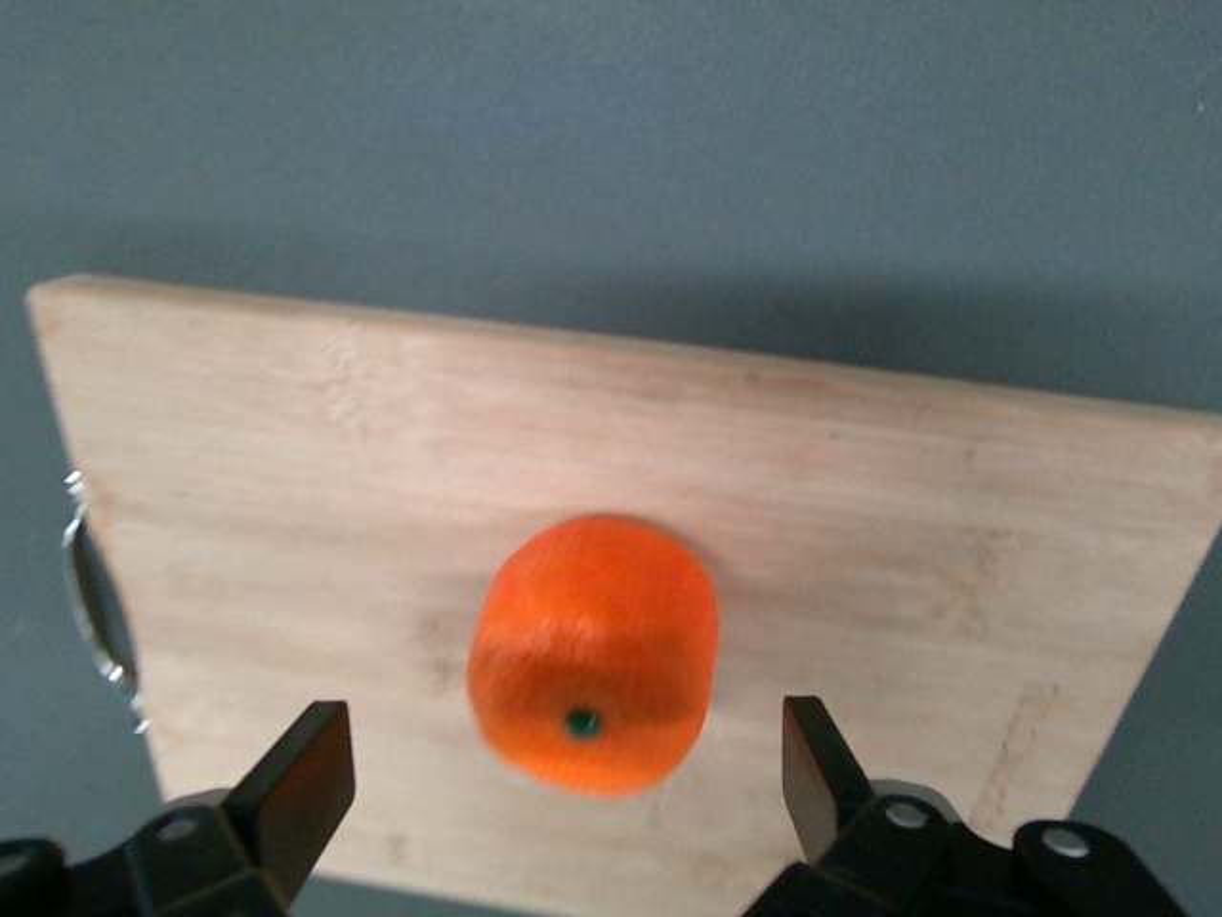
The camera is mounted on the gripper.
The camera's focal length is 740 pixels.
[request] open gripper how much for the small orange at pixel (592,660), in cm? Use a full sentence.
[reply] The breadth of the small orange at pixel (592,660) is about 6.0 cm.
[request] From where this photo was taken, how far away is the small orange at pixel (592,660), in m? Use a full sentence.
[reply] The small orange at pixel (592,660) appears at a camera distance of 0.173 m.
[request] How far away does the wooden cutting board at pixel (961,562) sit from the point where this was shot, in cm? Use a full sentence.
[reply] The depth of the wooden cutting board at pixel (961,562) is 20.7 cm.
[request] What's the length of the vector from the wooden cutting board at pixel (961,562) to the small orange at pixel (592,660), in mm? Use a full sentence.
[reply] Going straight from the wooden cutting board at pixel (961,562) to the small orange at pixel (592,660) covers 109 mm.
